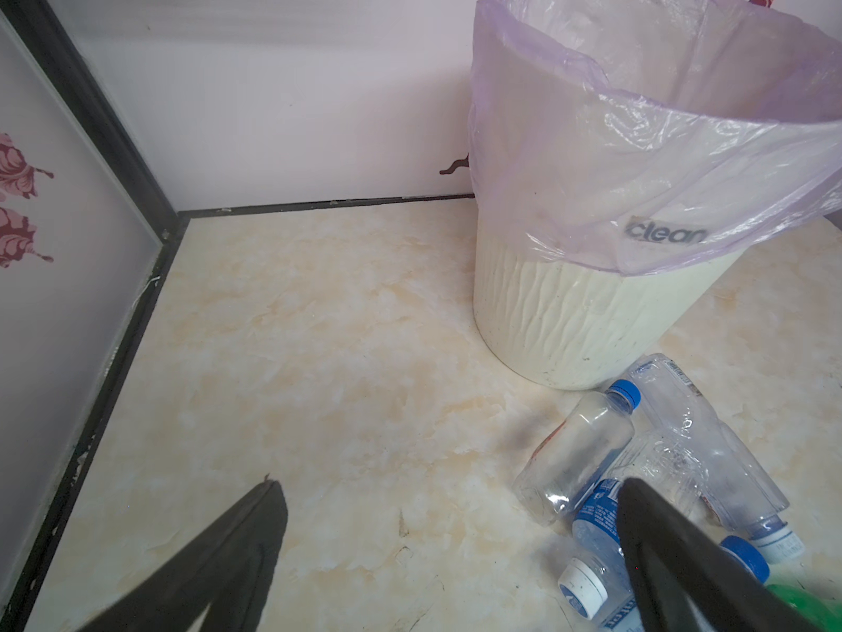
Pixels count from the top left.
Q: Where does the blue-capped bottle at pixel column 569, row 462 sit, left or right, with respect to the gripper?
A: Right
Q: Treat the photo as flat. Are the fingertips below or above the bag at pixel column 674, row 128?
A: Below
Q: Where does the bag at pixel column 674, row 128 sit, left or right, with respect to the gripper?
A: Right
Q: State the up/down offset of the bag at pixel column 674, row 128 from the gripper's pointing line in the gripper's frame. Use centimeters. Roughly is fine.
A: Up 8 cm
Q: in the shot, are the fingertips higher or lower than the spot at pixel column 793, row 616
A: Higher
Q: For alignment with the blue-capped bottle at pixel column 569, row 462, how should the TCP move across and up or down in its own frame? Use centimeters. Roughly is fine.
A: Right 11 cm / down 17 cm
